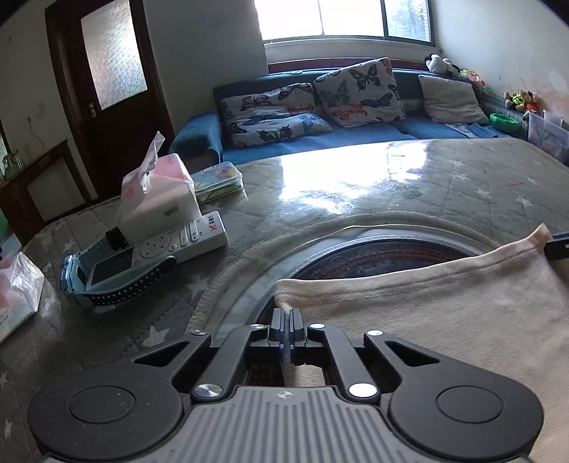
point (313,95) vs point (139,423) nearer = Point (139,423)
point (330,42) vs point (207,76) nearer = Point (207,76)
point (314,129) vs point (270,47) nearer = Point (314,129)
